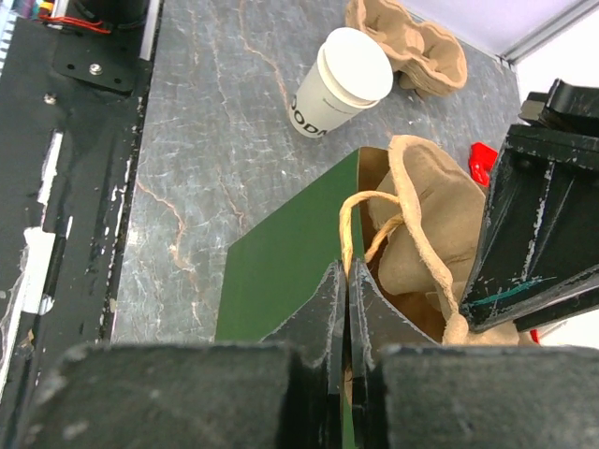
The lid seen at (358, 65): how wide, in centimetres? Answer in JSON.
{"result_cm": 8.7}
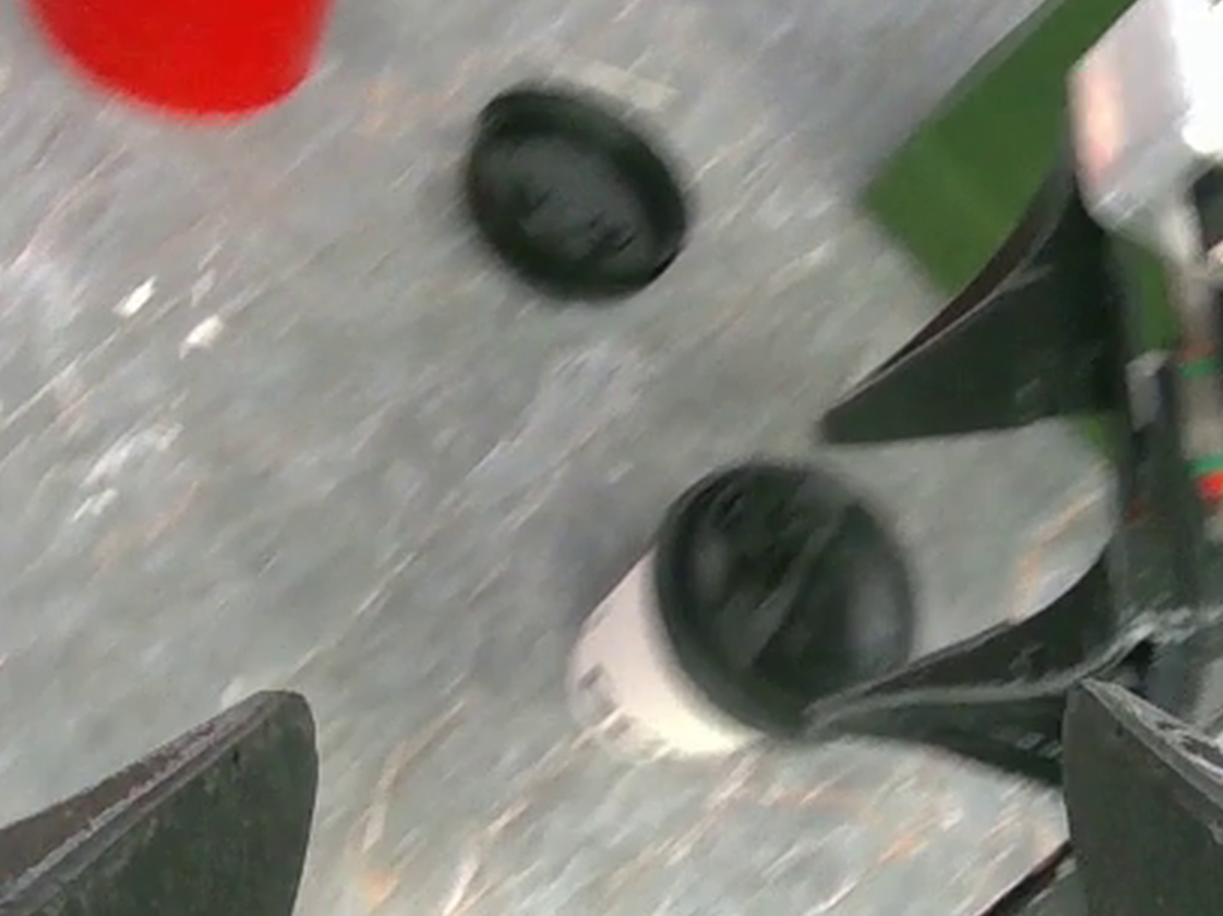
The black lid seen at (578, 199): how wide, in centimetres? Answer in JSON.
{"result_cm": 9.1}
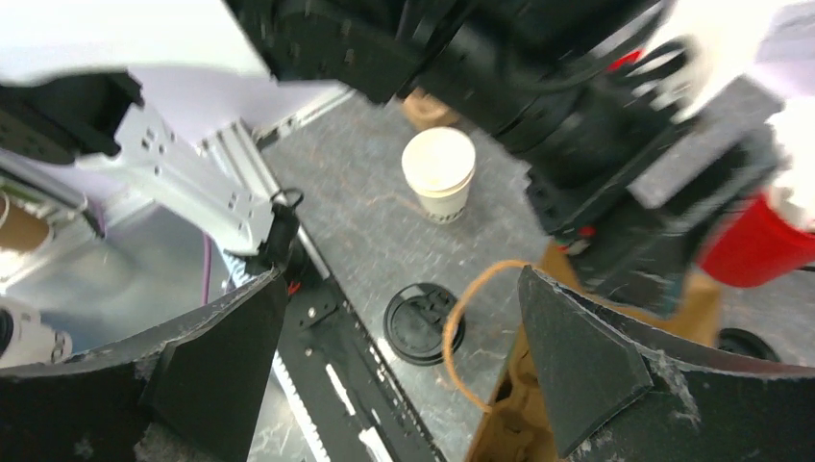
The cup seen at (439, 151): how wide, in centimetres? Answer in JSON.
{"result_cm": 8.3}
